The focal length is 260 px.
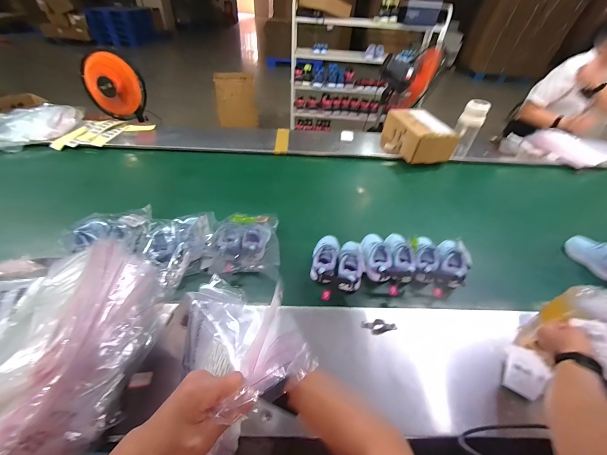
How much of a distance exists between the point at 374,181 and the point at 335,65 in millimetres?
1338

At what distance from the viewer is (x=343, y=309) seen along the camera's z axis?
0.60 m

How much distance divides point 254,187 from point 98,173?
62.4 cm

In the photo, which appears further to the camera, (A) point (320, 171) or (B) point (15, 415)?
(A) point (320, 171)

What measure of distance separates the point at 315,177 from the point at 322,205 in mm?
144

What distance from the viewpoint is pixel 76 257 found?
0.49m

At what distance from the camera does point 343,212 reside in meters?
1.28

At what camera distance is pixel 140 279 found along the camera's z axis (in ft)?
1.42

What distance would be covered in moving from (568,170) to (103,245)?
1.75 m

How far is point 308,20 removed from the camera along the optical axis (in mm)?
1839

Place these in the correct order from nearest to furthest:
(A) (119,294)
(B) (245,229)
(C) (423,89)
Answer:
1. (A) (119,294)
2. (B) (245,229)
3. (C) (423,89)

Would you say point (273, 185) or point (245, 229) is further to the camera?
point (273, 185)

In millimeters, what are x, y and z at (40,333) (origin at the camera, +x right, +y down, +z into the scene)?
(-396, 160, 387)

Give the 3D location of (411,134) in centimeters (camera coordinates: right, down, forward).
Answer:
(45.4, -38.9, 107.7)

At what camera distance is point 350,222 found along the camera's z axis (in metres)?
1.29

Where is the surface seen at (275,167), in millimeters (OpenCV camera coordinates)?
(-129, -274, 1175)

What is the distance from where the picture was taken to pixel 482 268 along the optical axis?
1.02 m

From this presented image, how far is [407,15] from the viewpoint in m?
1.74

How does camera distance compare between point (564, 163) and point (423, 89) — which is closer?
point (564, 163)

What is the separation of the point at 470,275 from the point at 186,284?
1.06 metres

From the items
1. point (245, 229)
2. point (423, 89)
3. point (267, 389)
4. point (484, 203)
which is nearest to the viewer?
point (267, 389)

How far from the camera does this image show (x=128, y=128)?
119.6 cm

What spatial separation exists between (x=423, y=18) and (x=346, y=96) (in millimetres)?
707
